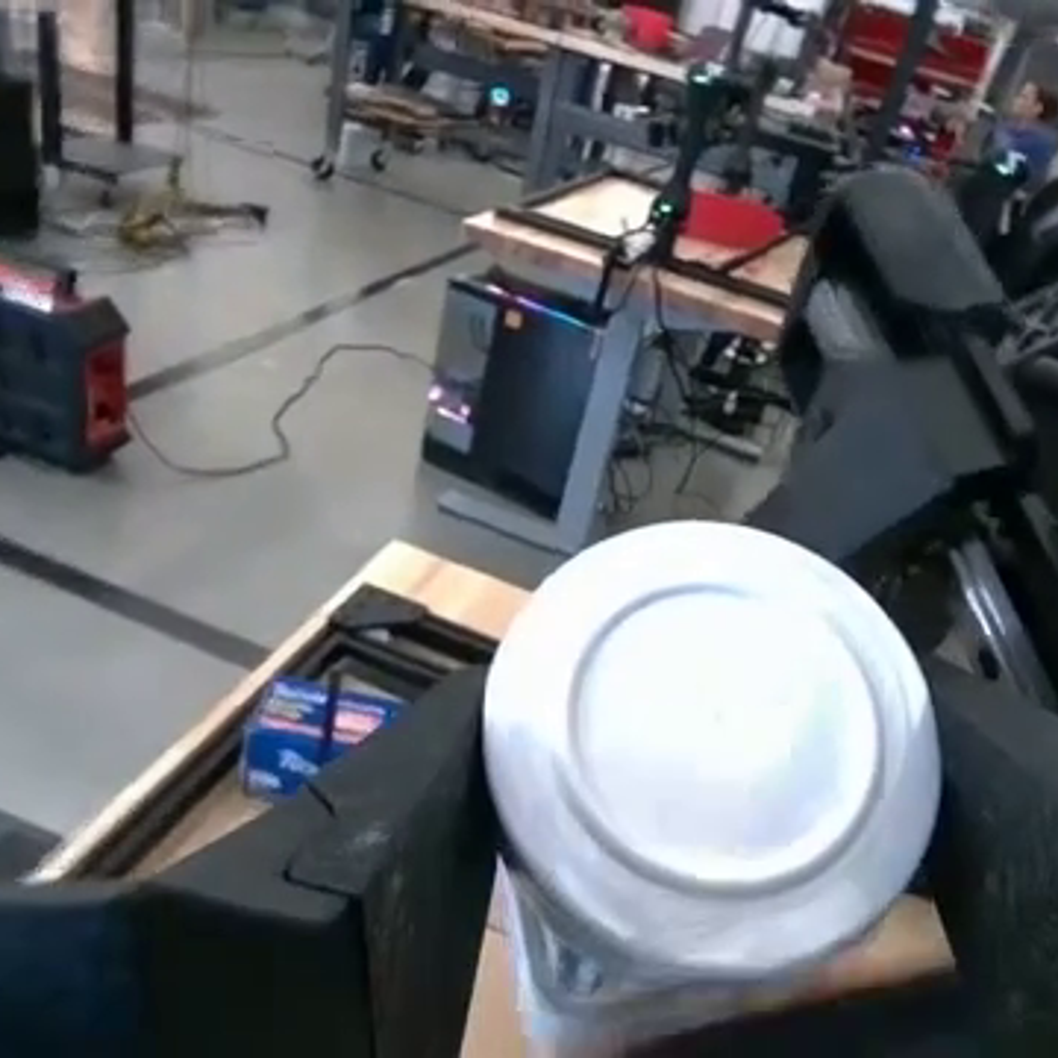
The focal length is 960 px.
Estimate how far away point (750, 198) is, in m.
2.64
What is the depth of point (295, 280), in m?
3.79
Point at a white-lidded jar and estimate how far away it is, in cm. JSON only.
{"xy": [715, 774], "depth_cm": 8.7}
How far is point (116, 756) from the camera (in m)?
1.60
